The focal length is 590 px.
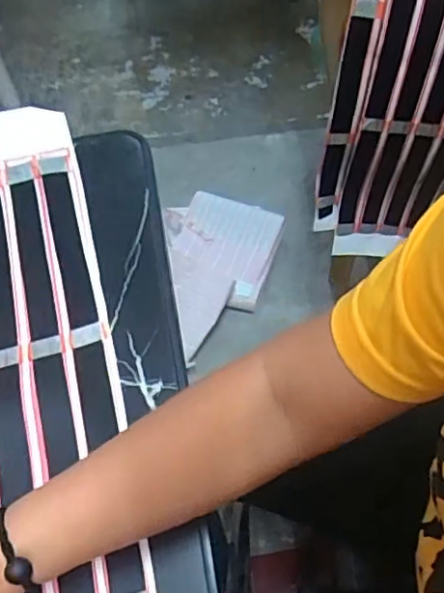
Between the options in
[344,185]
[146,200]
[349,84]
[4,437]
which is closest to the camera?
[4,437]

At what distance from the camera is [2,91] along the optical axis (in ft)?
4.368

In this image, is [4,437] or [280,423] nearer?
[280,423]

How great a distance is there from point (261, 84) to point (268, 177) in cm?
40.8

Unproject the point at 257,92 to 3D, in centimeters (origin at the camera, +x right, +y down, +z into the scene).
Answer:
(11.2, -59.2, 178.3)

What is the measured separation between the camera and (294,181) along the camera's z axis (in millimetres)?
1561

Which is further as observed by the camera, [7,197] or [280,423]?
[7,197]

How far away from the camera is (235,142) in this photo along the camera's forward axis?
1622 millimetres

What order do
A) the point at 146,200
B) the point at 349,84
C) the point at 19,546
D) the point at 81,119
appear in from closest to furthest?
the point at 19,546 → the point at 146,200 → the point at 349,84 → the point at 81,119

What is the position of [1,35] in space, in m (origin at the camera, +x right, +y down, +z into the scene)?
(-0.642, -0.767, 1.916)

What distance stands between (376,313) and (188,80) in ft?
5.351

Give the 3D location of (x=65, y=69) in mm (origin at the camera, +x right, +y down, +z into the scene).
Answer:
(-451, -663, 1873)

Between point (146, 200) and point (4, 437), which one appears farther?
point (146, 200)

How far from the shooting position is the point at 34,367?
1.647 ft

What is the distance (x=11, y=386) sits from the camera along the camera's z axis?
0.495 meters

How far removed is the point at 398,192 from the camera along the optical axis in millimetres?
862

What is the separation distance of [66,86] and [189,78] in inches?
14.20

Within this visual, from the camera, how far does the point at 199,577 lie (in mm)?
411

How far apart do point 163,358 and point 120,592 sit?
18.4 cm

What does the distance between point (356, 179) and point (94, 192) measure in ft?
1.318

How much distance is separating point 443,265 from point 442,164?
22.20 inches

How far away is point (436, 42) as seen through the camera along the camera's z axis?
696mm

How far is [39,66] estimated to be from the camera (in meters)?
1.861
